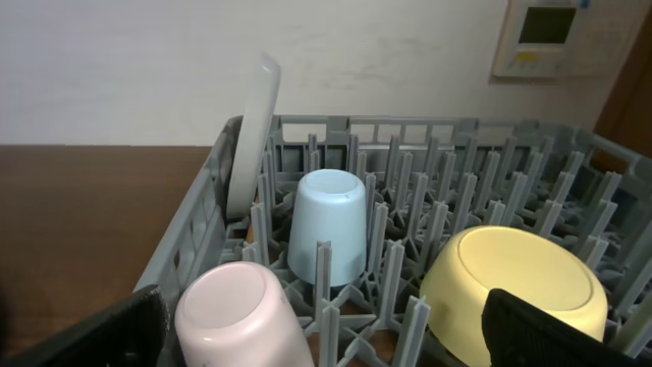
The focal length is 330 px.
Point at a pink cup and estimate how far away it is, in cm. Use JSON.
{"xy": [239, 315], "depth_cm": 16.9}
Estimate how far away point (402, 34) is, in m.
0.56
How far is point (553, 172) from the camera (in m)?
0.48
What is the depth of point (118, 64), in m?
0.55
